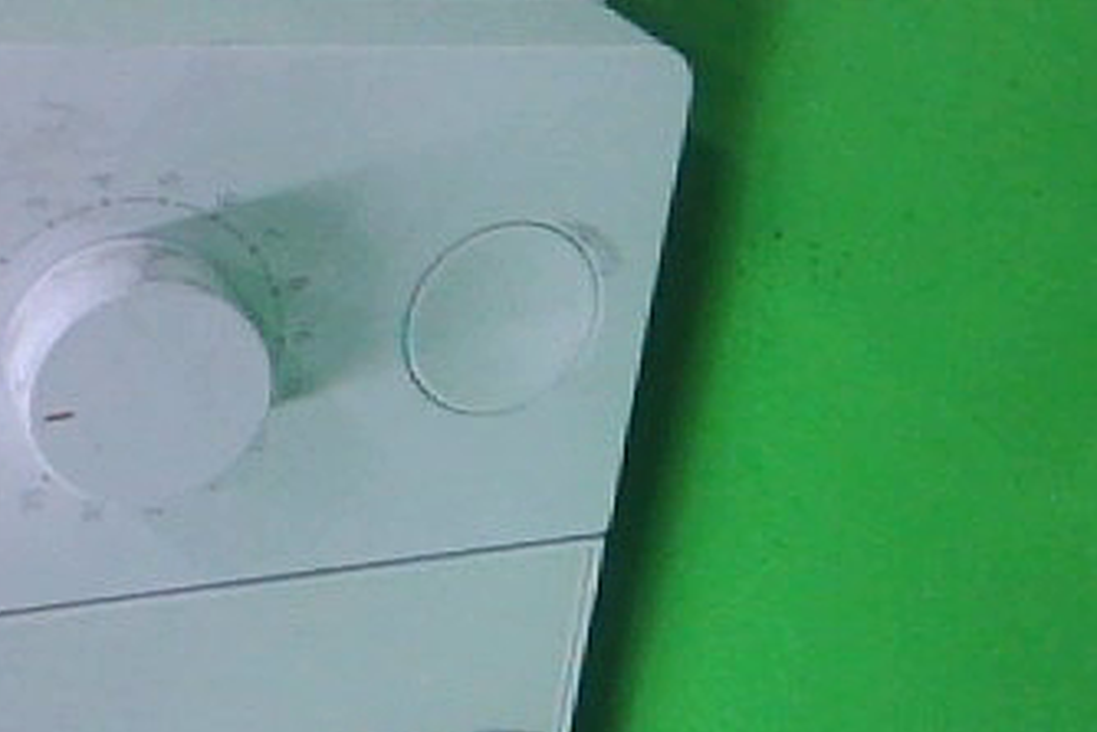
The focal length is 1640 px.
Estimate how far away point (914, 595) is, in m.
0.24
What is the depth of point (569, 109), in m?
0.25
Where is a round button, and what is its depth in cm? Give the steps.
Position in the image: (507, 320)
Edges: (426, 393), (577, 242)
Size in pixels = √((577 - 426)² + (393 - 242)²) = 214 px
Actual size ≈ 3.5 cm
Depth = focal length × actual size / size in pixels = 1640 × 3.5 / 214 = 26.8 cm
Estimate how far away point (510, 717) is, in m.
0.32
